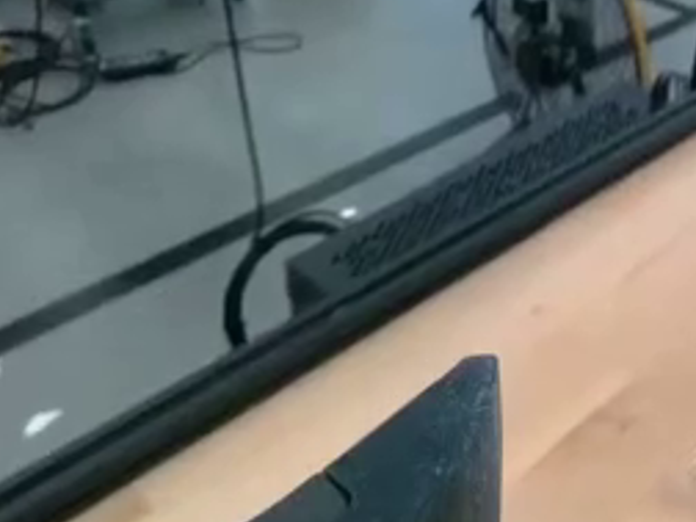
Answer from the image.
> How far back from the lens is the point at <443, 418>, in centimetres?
8.6 cm
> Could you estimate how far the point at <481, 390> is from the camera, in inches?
3.7 in
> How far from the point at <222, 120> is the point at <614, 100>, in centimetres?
141.8 cm
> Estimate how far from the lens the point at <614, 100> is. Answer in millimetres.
1204 mm
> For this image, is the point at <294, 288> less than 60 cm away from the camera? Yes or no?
no
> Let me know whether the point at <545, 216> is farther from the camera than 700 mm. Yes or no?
no
